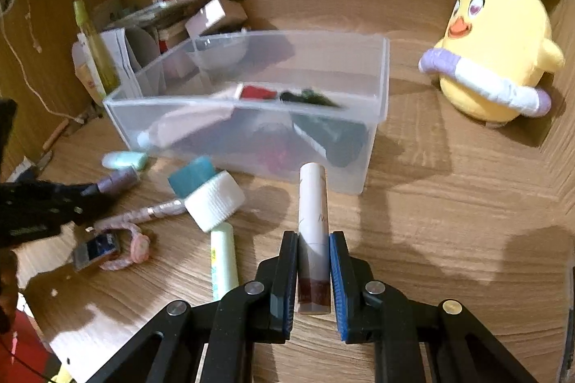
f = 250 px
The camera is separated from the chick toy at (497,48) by 16 centimetres.
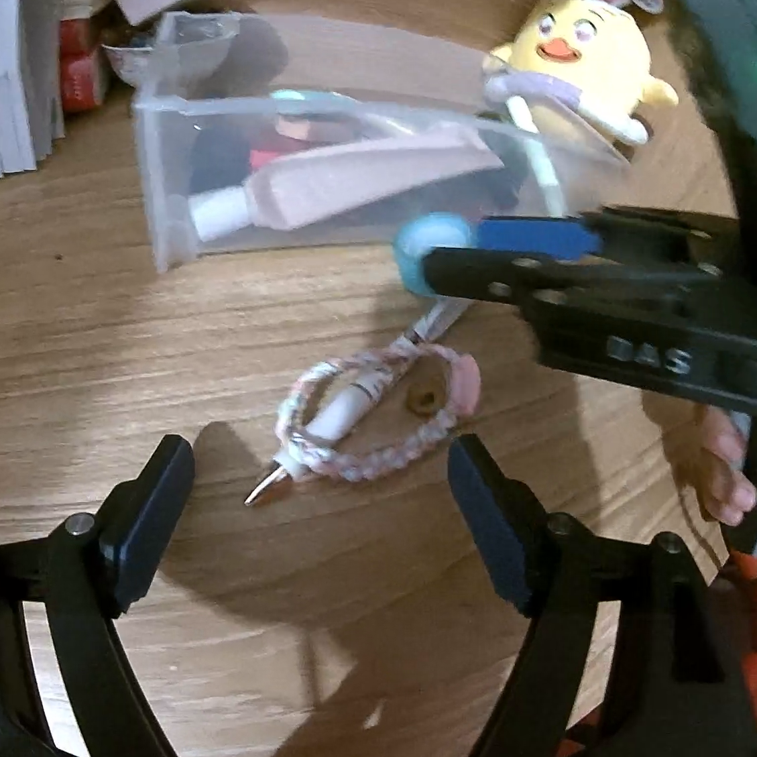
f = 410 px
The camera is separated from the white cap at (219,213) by 16 centimetres.
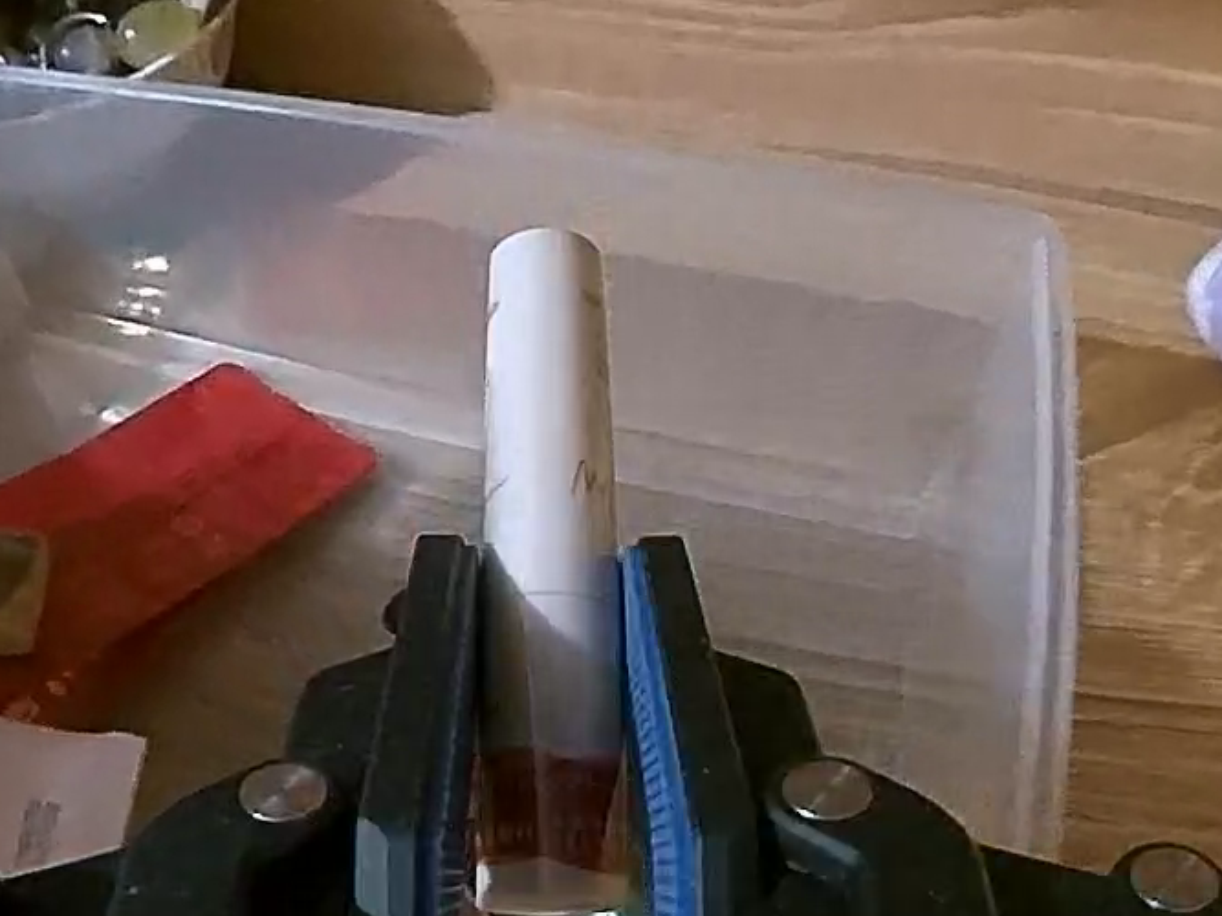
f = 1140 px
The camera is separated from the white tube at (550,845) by 10 centimetres.
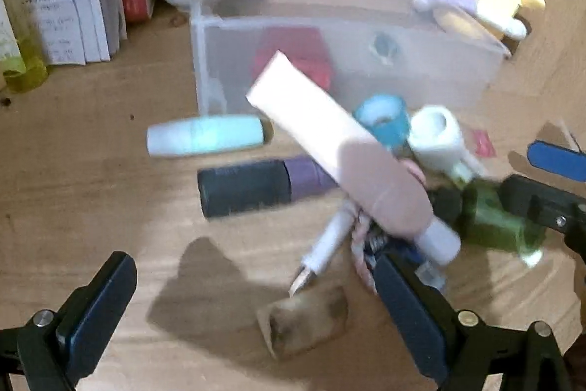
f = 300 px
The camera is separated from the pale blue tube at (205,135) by 18 centimetres.
